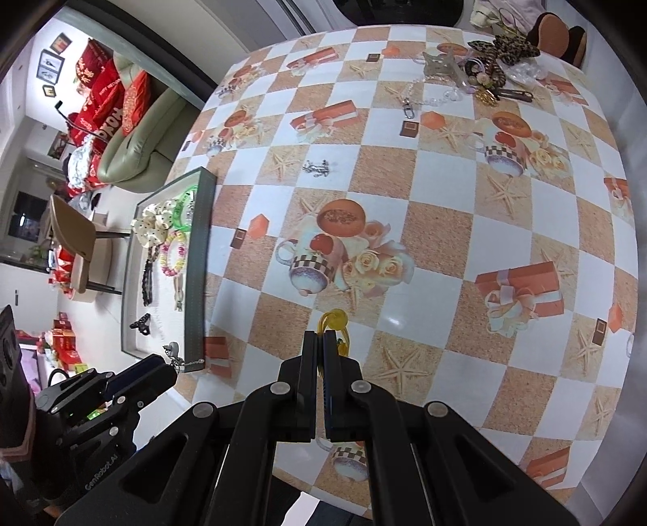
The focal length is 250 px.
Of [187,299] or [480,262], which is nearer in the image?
[480,262]

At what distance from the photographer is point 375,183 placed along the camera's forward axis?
0.800 ft

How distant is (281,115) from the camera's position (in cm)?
32.0

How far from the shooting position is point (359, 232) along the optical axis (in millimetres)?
243

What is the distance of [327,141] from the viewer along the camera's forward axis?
277 millimetres

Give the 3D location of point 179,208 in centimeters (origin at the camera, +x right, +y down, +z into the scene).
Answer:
(-23.0, -11.3, 36.0)

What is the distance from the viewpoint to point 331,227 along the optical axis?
256mm

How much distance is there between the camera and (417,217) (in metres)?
0.221

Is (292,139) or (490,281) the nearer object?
(490,281)

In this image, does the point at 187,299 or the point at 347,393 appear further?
the point at 187,299

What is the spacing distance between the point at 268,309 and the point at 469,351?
0.209 meters

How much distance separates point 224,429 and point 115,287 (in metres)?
2.265

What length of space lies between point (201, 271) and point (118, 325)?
1.889 metres

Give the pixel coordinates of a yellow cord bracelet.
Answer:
(335, 322)

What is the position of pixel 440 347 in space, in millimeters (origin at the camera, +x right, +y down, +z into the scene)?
(109, 63, 194)

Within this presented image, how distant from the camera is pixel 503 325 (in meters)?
0.173

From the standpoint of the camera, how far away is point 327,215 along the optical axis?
260 millimetres

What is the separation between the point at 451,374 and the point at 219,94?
0.639 meters
